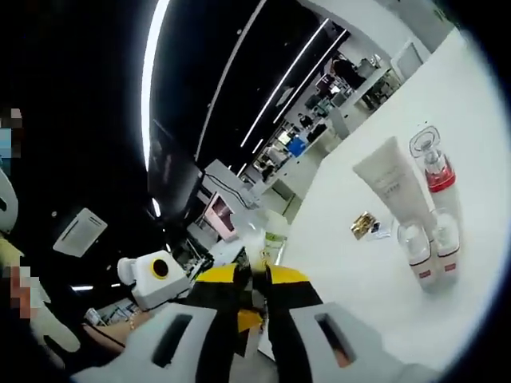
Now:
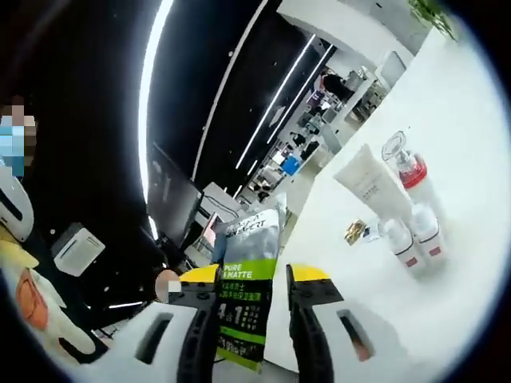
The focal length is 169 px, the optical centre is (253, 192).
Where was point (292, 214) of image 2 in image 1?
[296, 195]
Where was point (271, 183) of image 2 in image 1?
[276, 163]
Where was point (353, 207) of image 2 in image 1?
[364, 199]
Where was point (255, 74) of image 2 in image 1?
[264, 53]
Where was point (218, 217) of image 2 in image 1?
[220, 197]
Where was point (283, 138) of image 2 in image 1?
[289, 119]
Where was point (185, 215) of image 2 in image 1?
[186, 194]
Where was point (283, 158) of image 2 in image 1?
[289, 138]
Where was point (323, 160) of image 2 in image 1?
[331, 145]
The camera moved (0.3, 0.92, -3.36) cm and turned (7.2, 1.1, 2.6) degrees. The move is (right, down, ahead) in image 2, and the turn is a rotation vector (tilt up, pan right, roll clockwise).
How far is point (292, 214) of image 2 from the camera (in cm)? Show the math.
Same point in image 1: (296, 195)
Lens distortion: small
Corrected for the turn = (296, 195) rotated by (-7.2, -1.1, -2.6) degrees = (294, 214)
Parallax in x = 294 − 292 = 2 px, too small to triangulate
Depth by eye ≈ 403.2 cm
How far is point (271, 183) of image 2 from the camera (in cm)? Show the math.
Same point in image 1: (276, 163)
Lens distortion: small
Corrected for the turn = (276, 163) rotated by (-7.2, -1.1, -2.6) degrees = (272, 184)
Parallax in x = 272 − 271 = 1 px, too small to triangulate
Depth by eye ≈ 507.8 cm
